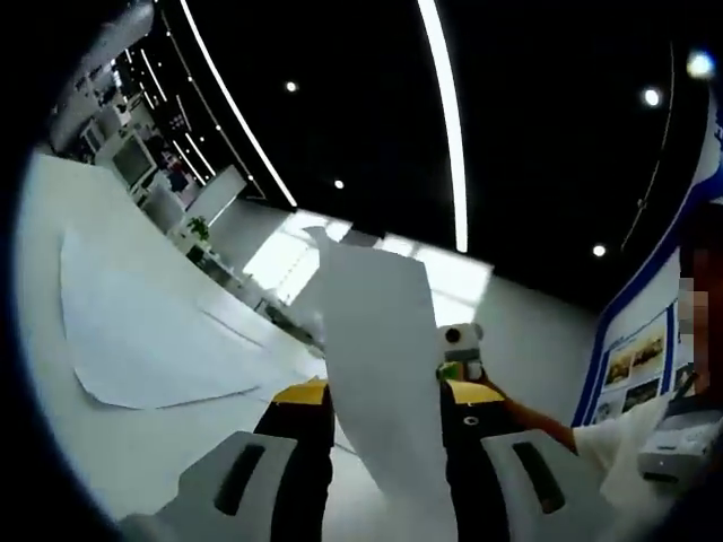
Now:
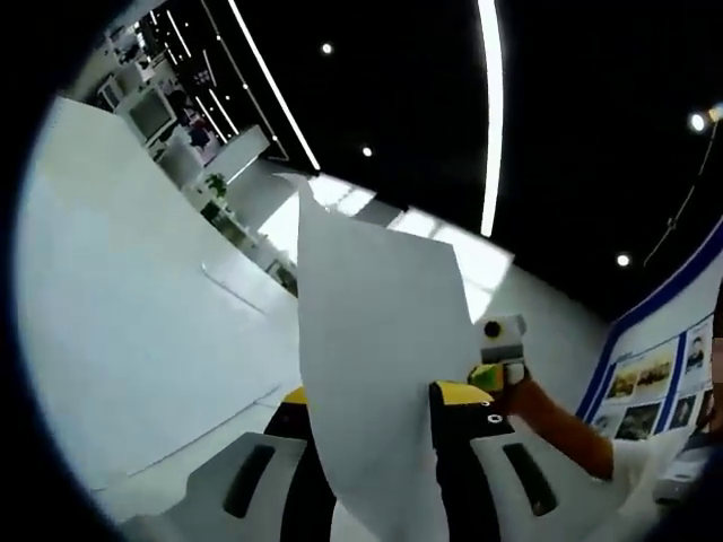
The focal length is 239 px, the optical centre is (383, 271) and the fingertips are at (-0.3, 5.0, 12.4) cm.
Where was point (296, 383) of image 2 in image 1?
[285, 386]
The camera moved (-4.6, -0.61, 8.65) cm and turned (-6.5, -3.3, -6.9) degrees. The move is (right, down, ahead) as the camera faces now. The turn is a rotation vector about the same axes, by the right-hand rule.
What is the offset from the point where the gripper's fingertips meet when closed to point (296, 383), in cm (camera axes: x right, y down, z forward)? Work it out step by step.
In image 1: (285, 386)
Lens distortion: too large to triangulate
Depth by eye ≈ 27.2 cm
Right of the camera ≈ -11.4 cm
Down from the camera ≈ 14.7 cm
Offset = (right, down, depth) - fingertips = (-11.4, 14.7, 27.2) - (-0.3, 5.0, 12.4) = (-11.1, 9.7, 14.8) cm
Would the fingertips close on that exact spot? no
